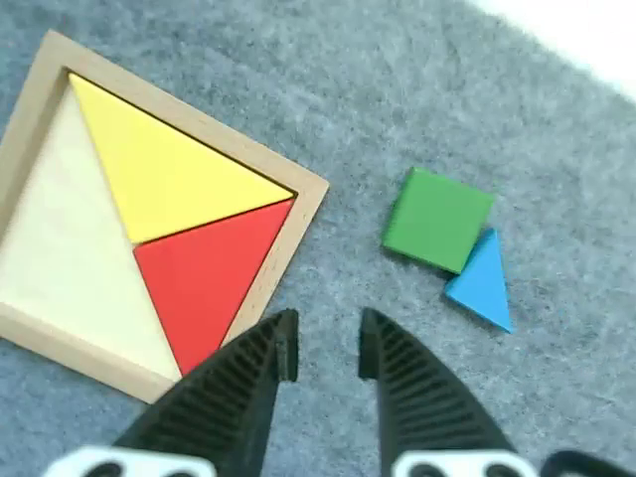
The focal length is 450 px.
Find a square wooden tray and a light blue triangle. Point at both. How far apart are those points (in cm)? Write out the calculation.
Square wooden tray: pixel (199, 127), depth: about 17.4 cm
Light blue triangle: pixel (482, 284), depth: about 18.6 cm
Difference across the image: about 12.9 cm
Depth difference = 18.6 - 17.4 = 1.2 cm
Straight-line distance = sqrt(difference across the image^2 + depth difference^2) = sqrt(12.9^2 + 1.2^2) = 13.0 cm
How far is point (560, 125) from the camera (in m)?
0.186
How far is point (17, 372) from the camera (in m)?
0.198
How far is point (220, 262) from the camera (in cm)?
18.2
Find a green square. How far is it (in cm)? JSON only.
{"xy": [436, 220], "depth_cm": 17.9}
